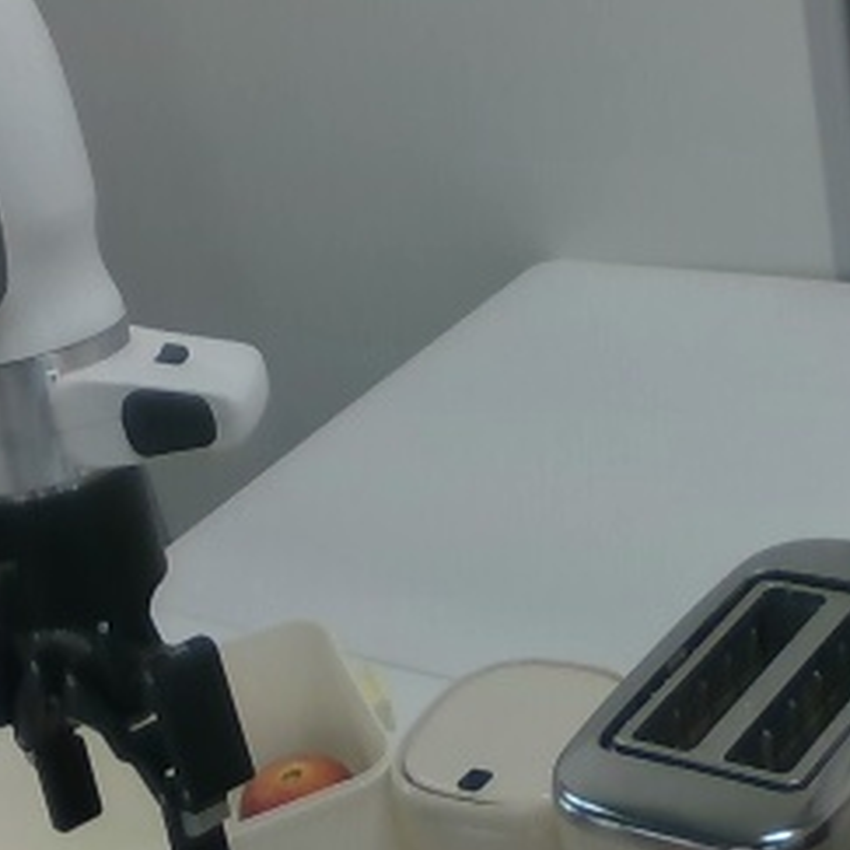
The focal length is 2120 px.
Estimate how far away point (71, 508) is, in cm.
75.8
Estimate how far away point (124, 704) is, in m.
0.795
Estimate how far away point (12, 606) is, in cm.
77.2
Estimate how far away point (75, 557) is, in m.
0.764
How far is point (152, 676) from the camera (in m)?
0.761
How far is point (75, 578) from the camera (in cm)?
76.7
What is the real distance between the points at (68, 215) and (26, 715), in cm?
21.2
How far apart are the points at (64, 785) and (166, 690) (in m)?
0.134
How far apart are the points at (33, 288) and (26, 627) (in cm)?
12.6
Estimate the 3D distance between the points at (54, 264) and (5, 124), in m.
0.050
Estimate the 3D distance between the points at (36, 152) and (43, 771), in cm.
26.7
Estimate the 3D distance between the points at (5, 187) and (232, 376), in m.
0.100
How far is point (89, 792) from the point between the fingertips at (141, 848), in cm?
4.5
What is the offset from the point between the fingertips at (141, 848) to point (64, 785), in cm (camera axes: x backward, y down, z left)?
-2.1, -2.4, 3.5
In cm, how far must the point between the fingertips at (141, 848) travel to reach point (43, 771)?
5.3
